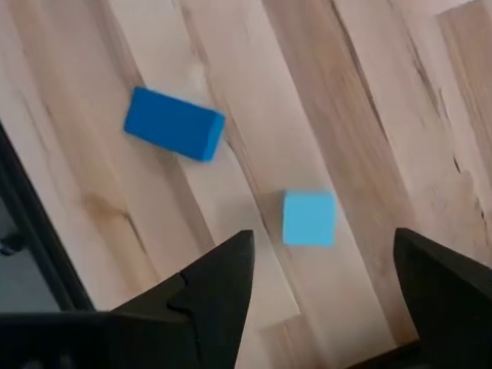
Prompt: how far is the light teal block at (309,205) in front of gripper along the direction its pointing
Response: Approx. 79 millimeters.

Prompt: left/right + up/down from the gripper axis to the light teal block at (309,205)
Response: Left 4 millimeters, down 22 millimeters.

